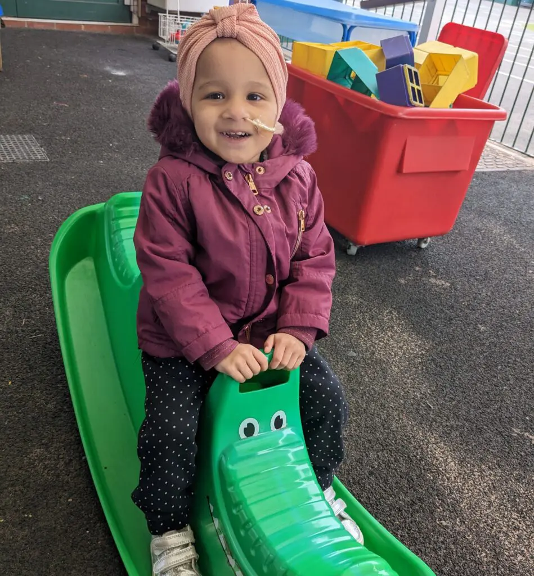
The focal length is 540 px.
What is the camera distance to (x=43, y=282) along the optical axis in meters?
1.20

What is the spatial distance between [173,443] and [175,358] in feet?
0.34

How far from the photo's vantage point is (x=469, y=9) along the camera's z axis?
799 centimetres

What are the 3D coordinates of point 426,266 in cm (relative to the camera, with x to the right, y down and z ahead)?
(45, -6, 155)

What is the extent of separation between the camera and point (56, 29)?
12.3 feet

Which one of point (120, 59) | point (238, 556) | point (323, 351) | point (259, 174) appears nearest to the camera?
point (238, 556)

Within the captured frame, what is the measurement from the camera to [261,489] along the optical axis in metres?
0.61

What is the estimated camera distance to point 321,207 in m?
0.77

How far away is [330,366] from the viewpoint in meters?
1.11

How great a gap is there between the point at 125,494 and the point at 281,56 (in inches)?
24.4

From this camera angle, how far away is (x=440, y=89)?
133 cm

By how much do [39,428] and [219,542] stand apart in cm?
39

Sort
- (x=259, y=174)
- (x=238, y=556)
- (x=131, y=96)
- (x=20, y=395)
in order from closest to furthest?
(x=238, y=556), (x=259, y=174), (x=20, y=395), (x=131, y=96)

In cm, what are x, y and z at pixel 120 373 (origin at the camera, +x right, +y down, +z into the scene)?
(-25, 14, 92)

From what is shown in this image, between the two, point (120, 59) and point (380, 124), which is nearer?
point (380, 124)

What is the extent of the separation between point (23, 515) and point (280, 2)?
196cm

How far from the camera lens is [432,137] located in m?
1.36

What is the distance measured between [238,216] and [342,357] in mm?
553

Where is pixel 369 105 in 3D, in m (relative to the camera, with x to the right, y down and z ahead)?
(0.25, -0.44, 1.32)

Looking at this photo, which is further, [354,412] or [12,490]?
[354,412]

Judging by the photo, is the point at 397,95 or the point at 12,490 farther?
the point at 397,95

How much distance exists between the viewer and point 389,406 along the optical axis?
3.37 feet

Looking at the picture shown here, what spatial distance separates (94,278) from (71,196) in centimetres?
57
